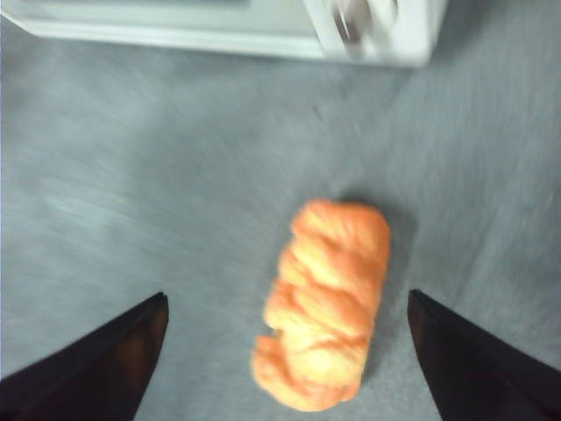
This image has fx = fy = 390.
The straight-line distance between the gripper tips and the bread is 7.9 centimeters.
